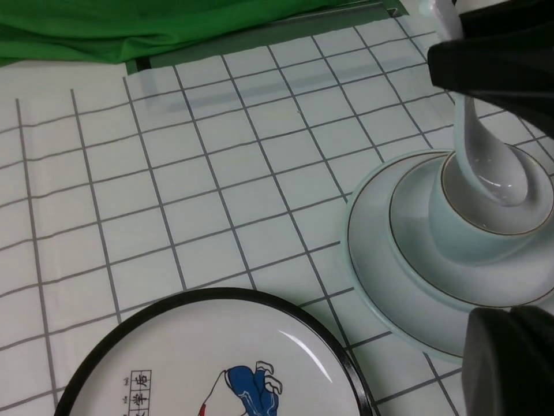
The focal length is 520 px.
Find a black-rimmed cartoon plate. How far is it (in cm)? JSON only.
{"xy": [221, 353], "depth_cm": 34.5}
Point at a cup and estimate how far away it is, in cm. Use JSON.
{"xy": [480, 230], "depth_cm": 31.4}
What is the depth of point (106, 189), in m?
0.421
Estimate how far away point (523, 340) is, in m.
0.099
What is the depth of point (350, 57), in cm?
52.3
